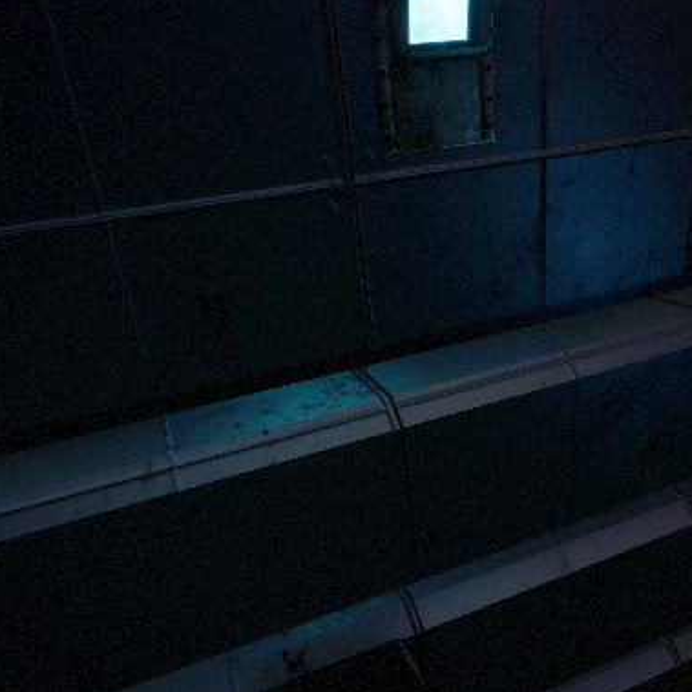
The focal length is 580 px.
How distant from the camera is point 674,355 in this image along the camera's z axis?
7.68 feet

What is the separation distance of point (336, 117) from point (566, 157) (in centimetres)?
89

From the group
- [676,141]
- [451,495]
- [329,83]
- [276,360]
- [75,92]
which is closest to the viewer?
[75,92]

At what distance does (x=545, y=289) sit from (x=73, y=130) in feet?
5.54

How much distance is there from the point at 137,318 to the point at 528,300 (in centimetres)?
144

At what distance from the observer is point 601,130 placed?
220cm

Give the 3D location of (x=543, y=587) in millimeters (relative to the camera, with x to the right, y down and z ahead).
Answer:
(875, 1074, 2468)

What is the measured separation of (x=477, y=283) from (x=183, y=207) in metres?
1.07

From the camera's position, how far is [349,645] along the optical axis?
2.25 m

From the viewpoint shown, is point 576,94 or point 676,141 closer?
point 576,94

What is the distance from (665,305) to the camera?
8.59ft

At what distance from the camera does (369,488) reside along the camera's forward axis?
2.03 meters

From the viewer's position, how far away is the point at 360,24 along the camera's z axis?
1.84 m

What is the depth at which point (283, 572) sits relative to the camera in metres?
2.01

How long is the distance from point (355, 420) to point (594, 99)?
1.44m

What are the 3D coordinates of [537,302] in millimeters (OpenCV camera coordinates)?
(766, -164, 2311)

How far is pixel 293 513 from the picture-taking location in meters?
1.96

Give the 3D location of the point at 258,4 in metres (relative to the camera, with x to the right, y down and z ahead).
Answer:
(-0.24, -0.95, 1.74)

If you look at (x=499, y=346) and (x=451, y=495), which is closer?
(x=451, y=495)

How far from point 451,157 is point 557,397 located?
96 centimetres

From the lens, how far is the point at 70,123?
1.66 meters

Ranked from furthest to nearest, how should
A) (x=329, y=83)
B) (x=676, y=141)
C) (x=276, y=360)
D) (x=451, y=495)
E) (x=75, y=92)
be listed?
1. (x=676, y=141)
2. (x=451, y=495)
3. (x=276, y=360)
4. (x=329, y=83)
5. (x=75, y=92)

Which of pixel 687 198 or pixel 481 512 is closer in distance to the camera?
pixel 481 512
